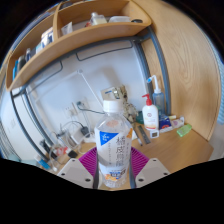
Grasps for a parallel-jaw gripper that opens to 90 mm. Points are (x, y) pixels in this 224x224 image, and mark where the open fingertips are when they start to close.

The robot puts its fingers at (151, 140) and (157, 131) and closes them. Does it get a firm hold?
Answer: No

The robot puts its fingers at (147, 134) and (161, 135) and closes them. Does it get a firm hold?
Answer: Yes

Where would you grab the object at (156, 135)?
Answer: [[147, 135], [162, 135]]

